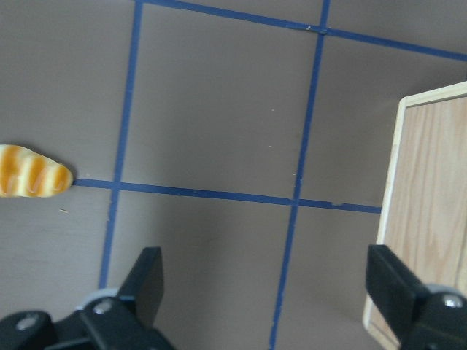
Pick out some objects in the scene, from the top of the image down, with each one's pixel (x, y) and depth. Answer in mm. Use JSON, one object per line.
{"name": "yellow and white toy", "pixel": [24, 172], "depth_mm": 387}
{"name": "wooden tray", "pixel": [423, 219], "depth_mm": 410}

